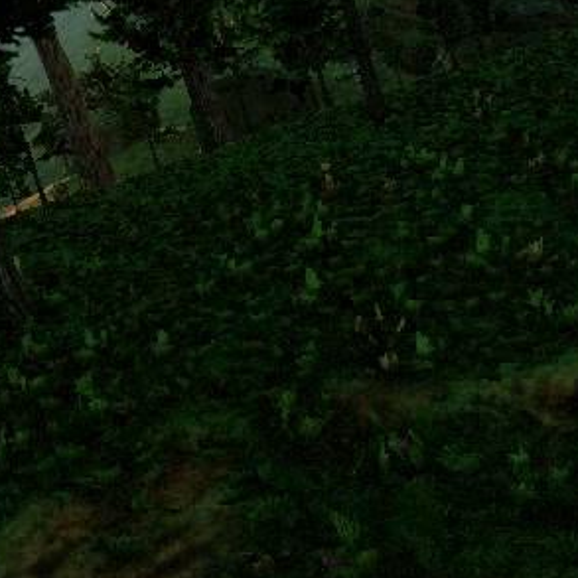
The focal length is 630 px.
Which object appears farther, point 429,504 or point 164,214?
point 164,214

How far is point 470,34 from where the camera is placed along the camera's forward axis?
23147 mm

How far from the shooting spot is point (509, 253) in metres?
9.24

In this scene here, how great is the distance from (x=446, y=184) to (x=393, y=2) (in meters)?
35.5

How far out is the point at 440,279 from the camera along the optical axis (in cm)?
916

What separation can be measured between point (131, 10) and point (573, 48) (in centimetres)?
1506

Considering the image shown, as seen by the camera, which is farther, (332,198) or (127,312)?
(332,198)

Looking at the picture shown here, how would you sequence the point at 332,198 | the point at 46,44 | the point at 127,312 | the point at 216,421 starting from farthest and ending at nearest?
the point at 46,44
the point at 332,198
the point at 127,312
the point at 216,421

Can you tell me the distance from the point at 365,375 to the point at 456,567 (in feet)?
10.0

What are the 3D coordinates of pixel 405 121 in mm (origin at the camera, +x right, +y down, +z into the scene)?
(2858, -4328, 16168)

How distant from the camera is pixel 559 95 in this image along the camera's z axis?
1499 cm

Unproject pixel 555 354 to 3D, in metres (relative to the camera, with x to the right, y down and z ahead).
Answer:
(2.60, 0.59, 6.97)

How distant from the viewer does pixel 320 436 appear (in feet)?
21.2

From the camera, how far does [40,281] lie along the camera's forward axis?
12794 millimetres

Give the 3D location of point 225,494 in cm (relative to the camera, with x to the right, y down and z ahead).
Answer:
(-62, 182, 602)

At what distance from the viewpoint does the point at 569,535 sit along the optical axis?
453 centimetres

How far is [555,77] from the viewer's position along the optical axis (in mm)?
16773

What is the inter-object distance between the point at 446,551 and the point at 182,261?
7681 millimetres

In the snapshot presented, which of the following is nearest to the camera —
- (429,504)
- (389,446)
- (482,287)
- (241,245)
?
(429,504)

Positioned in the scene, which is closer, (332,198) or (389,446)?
(389,446)

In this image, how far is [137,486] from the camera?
648cm

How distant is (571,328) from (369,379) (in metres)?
2.14

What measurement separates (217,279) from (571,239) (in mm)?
5068
